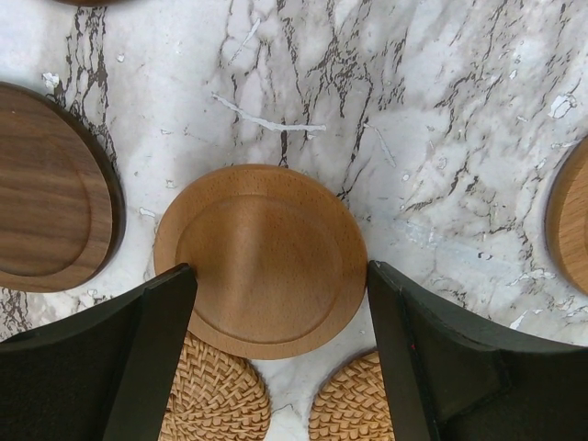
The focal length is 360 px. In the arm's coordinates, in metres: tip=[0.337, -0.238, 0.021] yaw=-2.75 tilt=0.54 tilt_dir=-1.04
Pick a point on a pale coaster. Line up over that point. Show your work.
Pale coaster: at (262, 257)
Spot straight below the gripper: (279, 270)
Offset right in the image: about -0.006 m
Offset up in the image: about 0.006 m
Image right, in the arm's axes = (cos(yaw), sin(yaw)) = (cos(-2.75), sin(-2.75)) = (-0.924, -0.382)
Image up, in the arm's axes = (-sin(yaw), cos(yaw)) = (0.382, -0.924)
Move = offset right * image right + offset up * image up = -0.006 * (-0.924, -0.382) + 0.006 * (0.382, -0.924) = (0.008, -0.003) m
Target = tip + move = (0.337, -0.238) + (0.008, -0.003) = (0.345, -0.241) m
Length of the move = sqrt(0.008^2 + (-0.003)^2) = 0.009 m
Lined up already (within 0.02 m)? 0.009 < 0.02, so yes
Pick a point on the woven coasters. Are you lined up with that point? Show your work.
Woven coasters: at (216, 400)
Spot straight below the gripper: (279, 270)
Offset right in the image: about -0.034 m
Offset up in the image: about -0.076 m
Image right, in the arm's axes = (cos(yaw), sin(yaw)) = (cos(-2.75), sin(-2.75)) = (-0.924, -0.382)
Image up, in the arm's axes = (-sin(yaw), cos(yaw)) = (0.382, -0.924)
Move = offset right * image right + offset up * image up = -0.034 * (-0.924, -0.382) + (-0.076) * (0.382, -0.924) = (0.002, 0.083) m
Target = tip + move = (0.337, -0.238) + (0.002, 0.083) = (0.339, -0.155) m
Length of the move = sqrt(0.002^2 + 0.083^2) = 0.083 m
Lined up (within 0.02 m)? 0.083 >= 0.02, so no
